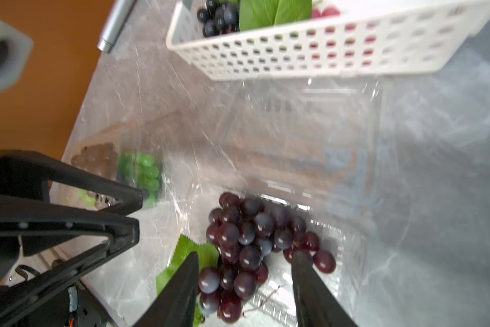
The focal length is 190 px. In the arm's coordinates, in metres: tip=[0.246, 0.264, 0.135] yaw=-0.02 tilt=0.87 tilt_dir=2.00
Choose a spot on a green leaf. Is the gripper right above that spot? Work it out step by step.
Green leaf: at (270, 6)
Going straight down, the gripper lands at: (294, 240)
Offset right in the picture ≈ 0.006 m, ignoring height (the point only appears left of the landing spot because of the viewpoint)
Offset up in the picture ≈ 0.198 m
Picture right, in the arm's axes = (cos(yaw), sin(yaw)) = (cos(-0.02), sin(-0.02)) = (1.000, -0.020)
Picture up, in the arm's axes = (-sin(yaw), cos(yaw)) = (0.020, 1.000)
Move = offset right · picture right + offset up · picture up = 0.006 · (1.000, -0.020) + 0.198 · (0.020, 1.000) = (0.010, 0.198) m
Goal = tip + move = (0.246, 0.264) + (0.010, 0.198) = (0.256, 0.462) m
Distance to move = √(0.010² + 0.198²) = 0.198 m
Lined up (within 0.02 m)? 0.198 ≥ 0.02, so no
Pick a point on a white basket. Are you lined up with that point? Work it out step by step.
White basket: at (406, 39)
Going straight down, the gripper lands at: (294, 240)
Offset right in the picture ≈ 0.102 m
Offset up in the picture ≈ 0.139 m
Picture right, in the arm's axes = (cos(yaw), sin(yaw)) = (cos(-0.02), sin(-0.02)) = (1.000, -0.020)
Picture up, in the arm's axes = (-sin(yaw), cos(yaw)) = (0.020, 1.000)
Move = offset right · picture right + offset up · picture up = 0.102 · (1.000, -0.020) + 0.139 · (0.020, 1.000) = (0.105, 0.137) m
Goal = tip + move = (0.246, 0.264) + (0.105, 0.137) = (0.351, 0.401) m
Distance to move = √(0.105² + 0.137²) = 0.173 m
Lined up (within 0.02 m)? 0.173 ≥ 0.02, so no
